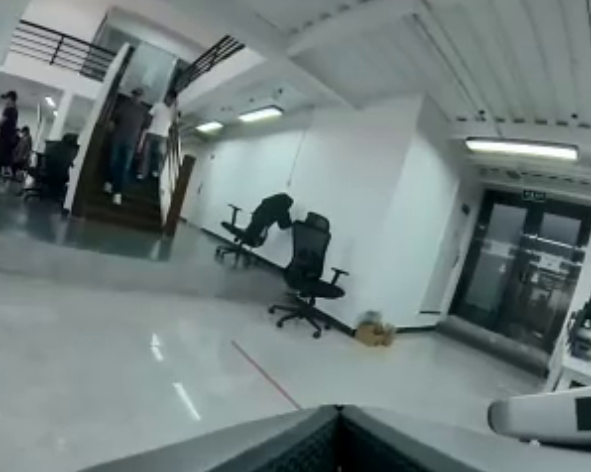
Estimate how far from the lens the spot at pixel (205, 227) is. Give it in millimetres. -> 6104 millimetres
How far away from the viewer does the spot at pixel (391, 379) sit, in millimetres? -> 2140 millimetres
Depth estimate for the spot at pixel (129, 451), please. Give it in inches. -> 34.9 inches
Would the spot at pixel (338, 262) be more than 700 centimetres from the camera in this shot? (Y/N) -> N
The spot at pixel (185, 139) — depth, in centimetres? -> 612.7 centimetres
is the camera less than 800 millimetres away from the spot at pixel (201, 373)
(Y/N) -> N
